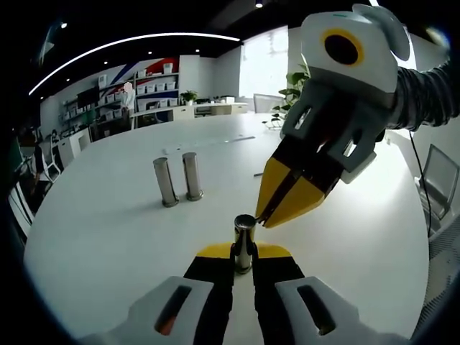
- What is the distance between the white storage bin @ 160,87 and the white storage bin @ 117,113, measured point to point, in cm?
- ~167.7 cm.
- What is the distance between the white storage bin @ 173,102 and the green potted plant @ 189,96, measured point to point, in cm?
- ~199.9 cm.
